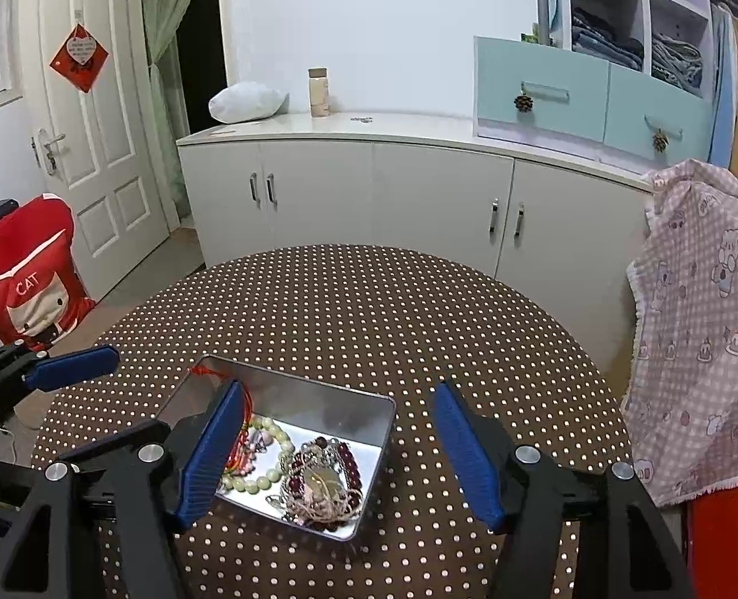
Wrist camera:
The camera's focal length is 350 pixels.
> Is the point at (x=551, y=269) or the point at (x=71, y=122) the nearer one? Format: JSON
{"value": "point at (x=551, y=269)"}
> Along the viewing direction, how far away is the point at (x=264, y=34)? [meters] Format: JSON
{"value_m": 1.148}
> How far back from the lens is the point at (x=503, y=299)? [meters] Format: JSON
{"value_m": 0.387}
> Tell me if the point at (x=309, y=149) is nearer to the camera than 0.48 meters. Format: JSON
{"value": false}
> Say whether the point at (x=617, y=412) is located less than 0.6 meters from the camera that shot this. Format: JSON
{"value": true}
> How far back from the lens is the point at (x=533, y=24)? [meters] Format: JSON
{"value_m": 0.784}
